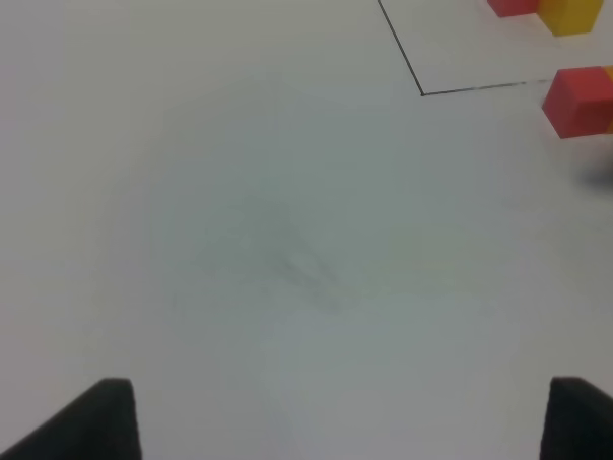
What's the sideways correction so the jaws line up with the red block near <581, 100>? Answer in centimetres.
15.4 cm right

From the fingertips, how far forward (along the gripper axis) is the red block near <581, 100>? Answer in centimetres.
28.9 cm

